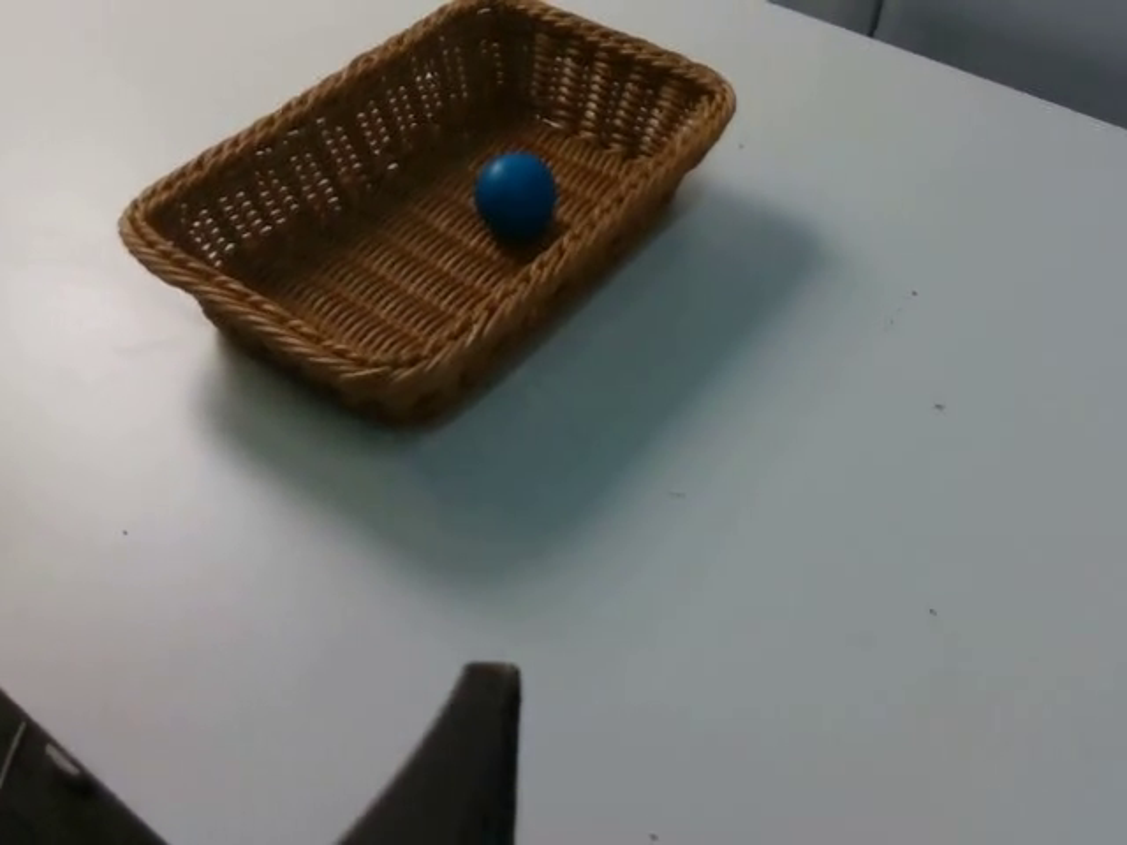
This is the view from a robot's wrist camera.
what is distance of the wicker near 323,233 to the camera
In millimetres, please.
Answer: approx. 596 millimetres
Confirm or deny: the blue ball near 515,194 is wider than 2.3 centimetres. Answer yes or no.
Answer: yes
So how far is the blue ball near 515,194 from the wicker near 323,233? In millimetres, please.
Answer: approx. 113 millimetres
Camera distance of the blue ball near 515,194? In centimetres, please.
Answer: approx. 56.4 centimetres
